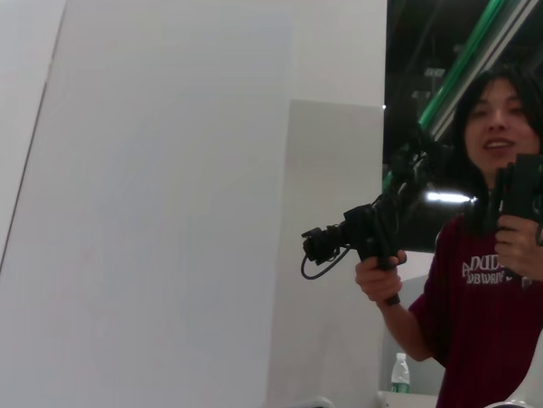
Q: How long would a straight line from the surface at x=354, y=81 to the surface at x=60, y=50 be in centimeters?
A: My estimate is 148.9 centimeters.
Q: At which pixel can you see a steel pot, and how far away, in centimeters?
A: The camera can't see the steel pot from here.
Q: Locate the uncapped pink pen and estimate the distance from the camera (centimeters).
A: I can't answer that: there isn't an uncapped pink pen in the photo.
